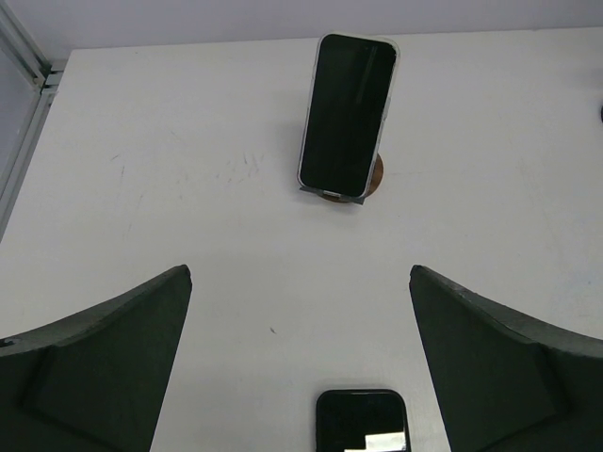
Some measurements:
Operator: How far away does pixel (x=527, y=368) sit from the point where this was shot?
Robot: 0.072 metres
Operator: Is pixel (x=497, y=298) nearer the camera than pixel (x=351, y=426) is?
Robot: no
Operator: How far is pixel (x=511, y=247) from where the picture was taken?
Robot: 0.385 metres
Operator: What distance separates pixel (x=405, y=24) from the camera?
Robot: 0.536 metres
